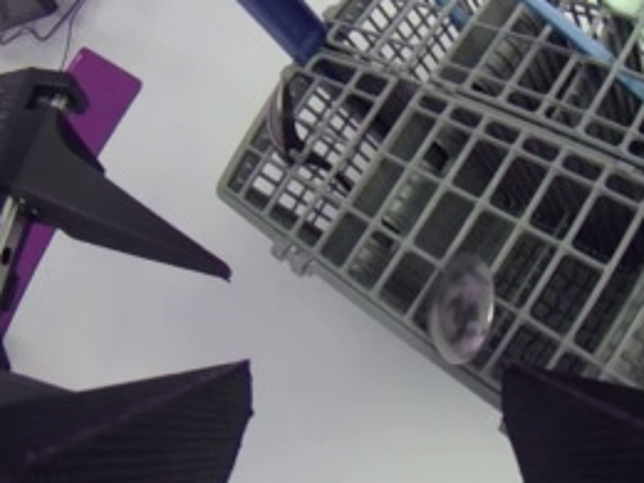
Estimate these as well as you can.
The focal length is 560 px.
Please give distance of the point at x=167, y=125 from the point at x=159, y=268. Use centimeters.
14.6 cm
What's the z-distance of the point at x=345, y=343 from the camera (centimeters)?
31.1 cm
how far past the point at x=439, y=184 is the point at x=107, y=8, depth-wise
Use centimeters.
56.0 cm
